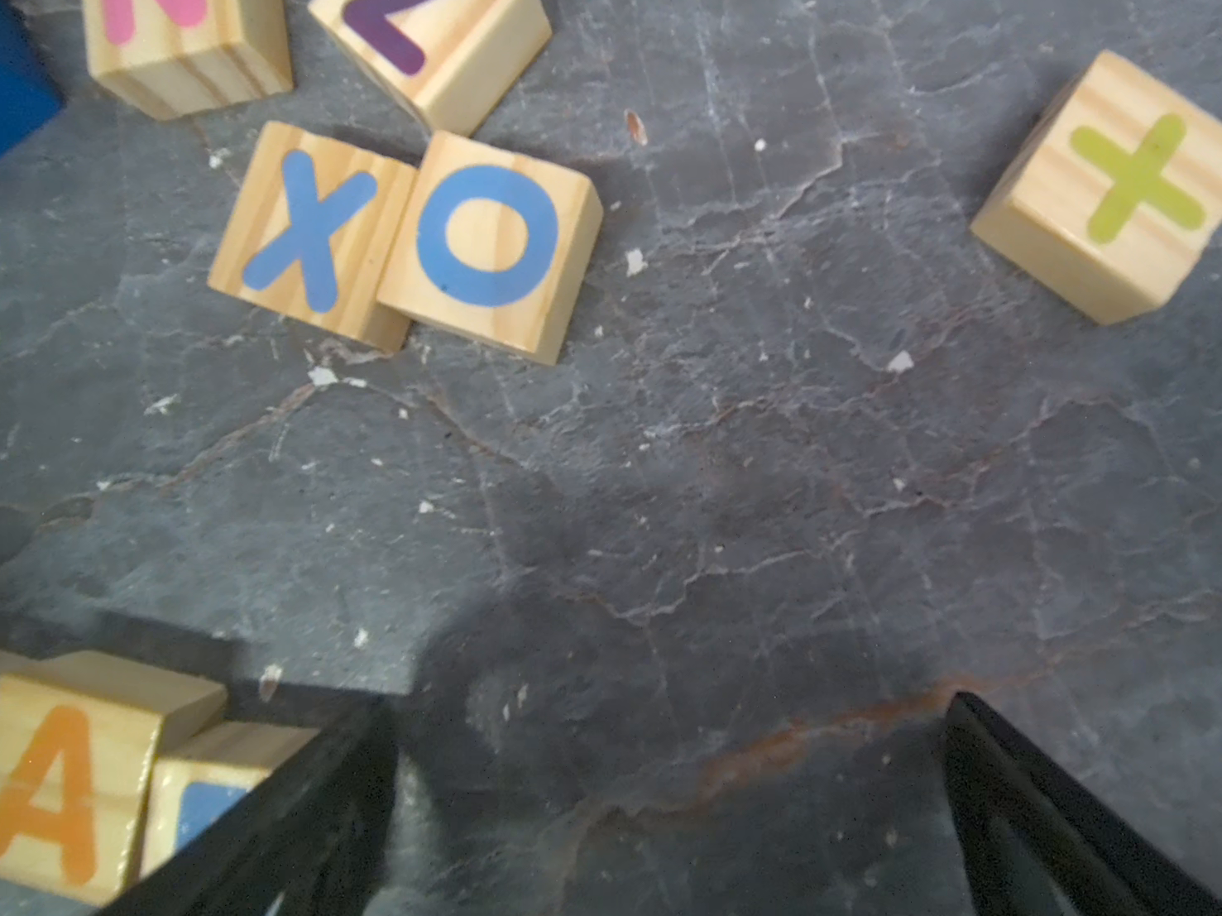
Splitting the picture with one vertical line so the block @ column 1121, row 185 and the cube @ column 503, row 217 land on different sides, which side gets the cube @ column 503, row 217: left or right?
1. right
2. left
2.
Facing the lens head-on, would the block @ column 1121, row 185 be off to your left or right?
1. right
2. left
2.
